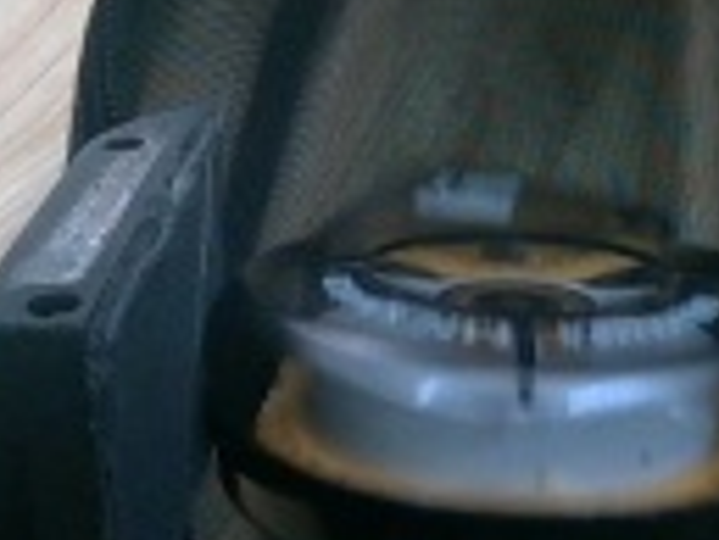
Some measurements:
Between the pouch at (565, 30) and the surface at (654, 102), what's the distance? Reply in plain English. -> The distance separating the pouch at (565, 30) and the surface at (654, 102) is roughly 21 millimetres.
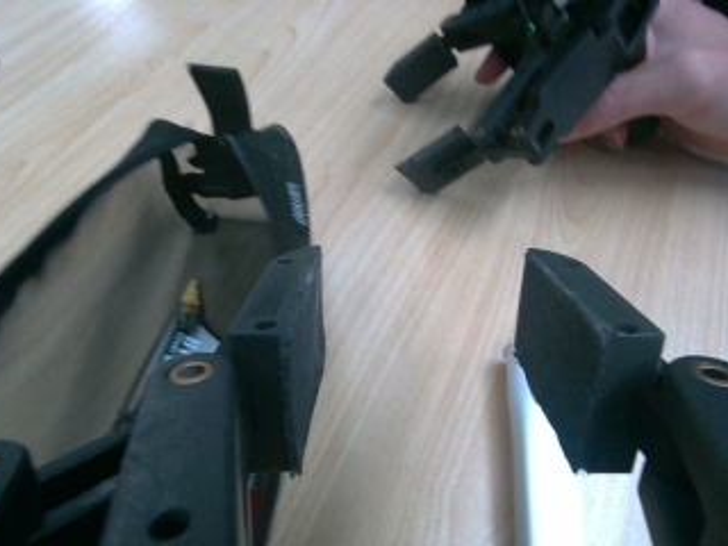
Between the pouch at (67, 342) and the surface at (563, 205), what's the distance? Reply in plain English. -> The distance separating the pouch at (67, 342) and the surface at (563, 205) is roughly 233 millimetres.
